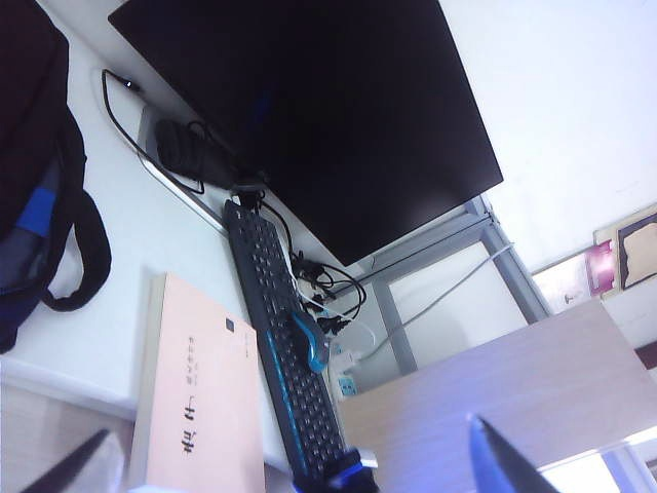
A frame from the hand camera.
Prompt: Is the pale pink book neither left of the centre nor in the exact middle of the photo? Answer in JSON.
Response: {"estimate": "no"}

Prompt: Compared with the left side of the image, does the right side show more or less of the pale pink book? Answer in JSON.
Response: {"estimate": "less"}

